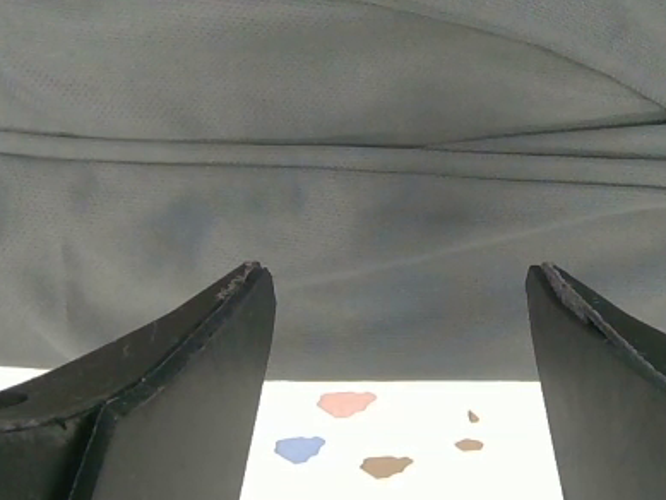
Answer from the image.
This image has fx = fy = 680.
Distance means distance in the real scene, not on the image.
how far between point (519, 209) and point (492, 432)
=> 8.5 cm
what's the real distance point (5, 180) to point (137, 182)
=> 3.9 cm
farther from camera: point (492, 432) or point (151, 372)?
=> point (492, 432)
Which is the more faraway one, point (288, 492) or point (120, 230)?
=> point (288, 492)
Would you say point (5, 180) lies more than 37 cm from where the camera is? Yes or no?
=> no
Estimate, in the real 3D scene, the distance from point (120, 230) to point (288, 492).
=> 11.8 cm
How far is point (519, 209) from me, looking through this camera?
=> 20.5 cm
depth from camera for point (137, 182)
=> 20.6 cm
